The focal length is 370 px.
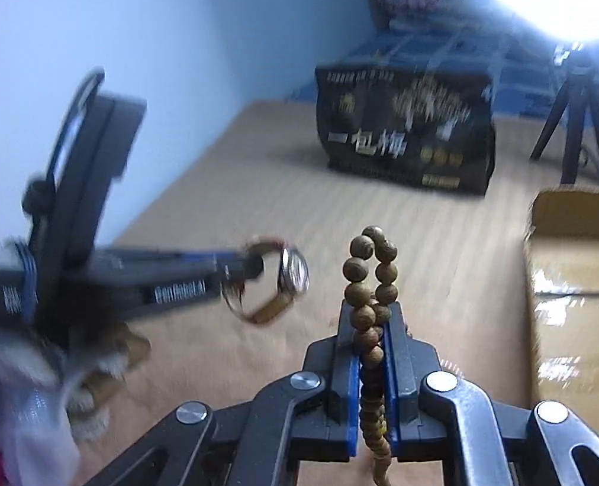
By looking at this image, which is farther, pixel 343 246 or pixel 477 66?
pixel 477 66

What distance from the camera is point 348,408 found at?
0.075 meters

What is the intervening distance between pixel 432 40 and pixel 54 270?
1.092 meters

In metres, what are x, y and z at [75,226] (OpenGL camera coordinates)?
(-0.096, 0.005, -0.134)

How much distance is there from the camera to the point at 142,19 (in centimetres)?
48.3

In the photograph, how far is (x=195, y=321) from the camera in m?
0.396

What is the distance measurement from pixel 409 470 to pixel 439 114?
14.65 inches

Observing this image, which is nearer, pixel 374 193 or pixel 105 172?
pixel 105 172

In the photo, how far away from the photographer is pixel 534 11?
0.801 feet

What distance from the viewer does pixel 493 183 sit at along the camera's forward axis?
413mm

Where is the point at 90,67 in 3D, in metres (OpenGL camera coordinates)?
(-0.336, 0.254, -0.445)

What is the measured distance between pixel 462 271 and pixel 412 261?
0.055 m

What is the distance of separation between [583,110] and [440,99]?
169mm

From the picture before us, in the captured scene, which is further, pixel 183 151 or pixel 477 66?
pixel 477 66

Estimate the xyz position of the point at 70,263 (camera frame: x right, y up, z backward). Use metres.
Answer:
(-0.099, -0.011, -0.134)

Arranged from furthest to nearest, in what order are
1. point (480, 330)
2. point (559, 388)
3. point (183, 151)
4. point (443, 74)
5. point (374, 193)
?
point (183, 151), point (374, 193), point (443, 74), point (480, 330), point (559, 388)

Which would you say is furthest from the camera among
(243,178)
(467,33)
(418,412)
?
(467,33)

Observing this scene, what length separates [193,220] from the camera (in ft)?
1.727

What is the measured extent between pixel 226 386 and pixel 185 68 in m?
0.539

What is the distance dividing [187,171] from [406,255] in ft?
1.444

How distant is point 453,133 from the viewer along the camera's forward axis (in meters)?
0.380

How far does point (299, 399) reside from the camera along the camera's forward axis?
0.075 m

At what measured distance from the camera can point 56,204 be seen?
0.416 feet
